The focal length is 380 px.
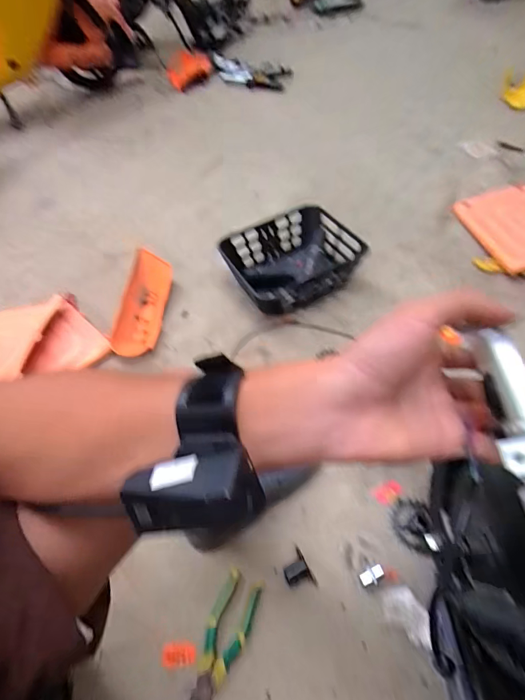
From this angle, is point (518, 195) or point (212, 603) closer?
point (212, 603)

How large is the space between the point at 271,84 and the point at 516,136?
116.9cm

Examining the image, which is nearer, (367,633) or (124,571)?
(367,633)

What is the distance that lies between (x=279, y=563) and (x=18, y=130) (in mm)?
2269

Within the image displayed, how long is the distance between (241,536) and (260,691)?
0.204m

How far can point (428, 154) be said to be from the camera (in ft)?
4.246

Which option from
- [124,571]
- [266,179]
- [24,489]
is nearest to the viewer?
[24,489]

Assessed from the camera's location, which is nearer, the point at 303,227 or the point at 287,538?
the point at 287,538

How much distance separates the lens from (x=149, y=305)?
100.8 centimetres

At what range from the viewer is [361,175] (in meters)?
1.483

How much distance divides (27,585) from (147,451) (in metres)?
0.167

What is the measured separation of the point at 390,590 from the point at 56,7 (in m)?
2.546

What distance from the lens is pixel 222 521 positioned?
0.546ft

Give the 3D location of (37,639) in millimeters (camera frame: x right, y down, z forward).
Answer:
(-167, 214, 279)

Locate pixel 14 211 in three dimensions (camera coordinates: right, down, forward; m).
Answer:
(-0.920, -0.512, 1.399)

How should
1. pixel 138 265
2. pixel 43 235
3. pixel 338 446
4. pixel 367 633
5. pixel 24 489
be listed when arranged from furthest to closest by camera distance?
pixel 43 235 > pixel 138 265 > pixel 367 633 > pixel 24 489 > pixel 338 446

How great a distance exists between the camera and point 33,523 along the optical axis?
273 mm

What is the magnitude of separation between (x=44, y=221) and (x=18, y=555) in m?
1.321

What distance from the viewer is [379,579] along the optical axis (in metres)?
0.590

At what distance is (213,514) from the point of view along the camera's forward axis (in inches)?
6.50

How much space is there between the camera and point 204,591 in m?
0.603

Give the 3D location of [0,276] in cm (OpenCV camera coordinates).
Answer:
(-79.8, -22.4, 115.0)

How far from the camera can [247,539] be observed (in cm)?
65.1
